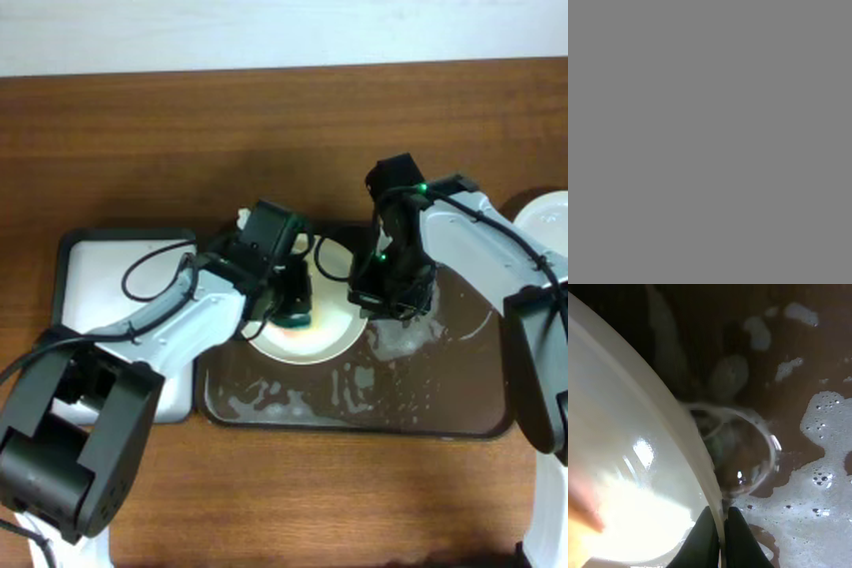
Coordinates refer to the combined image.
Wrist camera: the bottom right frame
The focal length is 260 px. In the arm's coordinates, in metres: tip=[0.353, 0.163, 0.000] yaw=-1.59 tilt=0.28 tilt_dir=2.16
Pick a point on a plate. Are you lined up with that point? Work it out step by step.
Plate: pixel (590, 418)
Where the gripper would land: (725, 502)
Error right in the picture ≈ -0.047 m
Error up in the picture ≈ 0.035 m
Picture right, in the arm's axes = (cos(yaw), sin(yaw)) = (cos(-1.59), sin(-1.59)) = (-0.019, -1.000)
Picture up, in the arm's axes = (-sin(yaw), cos(yaw)) = (1.000, -0.019)
Move = error right * picture right + error up * picture up = -0.047 * (-0.019, -1.000) + 0.035 * (1.000, -0.019) = (0.036, 0.046) m
Target = tip + move = (0.353, 0.163) + (0.036, 0.046) = (0.389, 0.209) m
Length of the move = sqrt(0.036^2 + 0.046^2) = 0.058 m
Lined up (within 0.02 m)? 0.058 >= 0.02, so no
